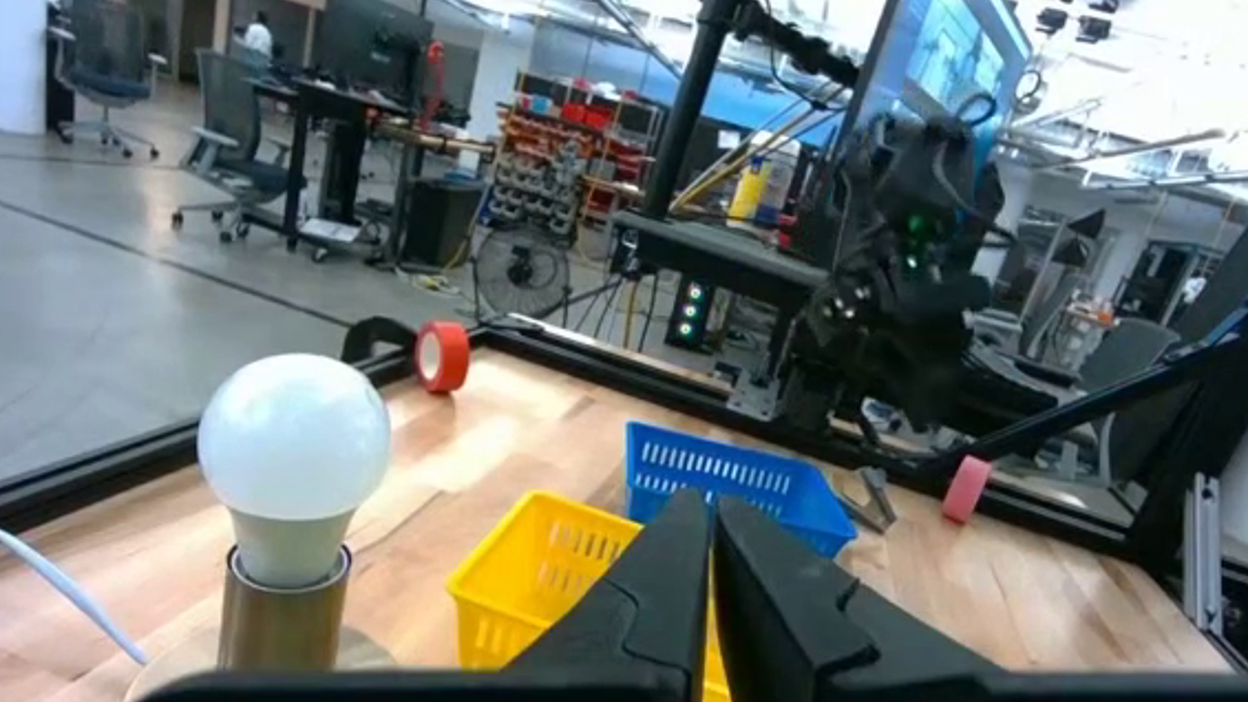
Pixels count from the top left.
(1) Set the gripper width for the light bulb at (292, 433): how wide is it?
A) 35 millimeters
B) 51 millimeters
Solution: B
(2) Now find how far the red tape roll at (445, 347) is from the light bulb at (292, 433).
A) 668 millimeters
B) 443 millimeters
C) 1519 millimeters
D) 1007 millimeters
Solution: B
